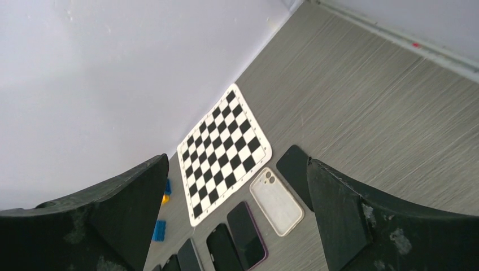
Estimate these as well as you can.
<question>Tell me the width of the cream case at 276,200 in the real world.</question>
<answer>For the cream case at 276,200, the width is 8.1 cm.</answer>
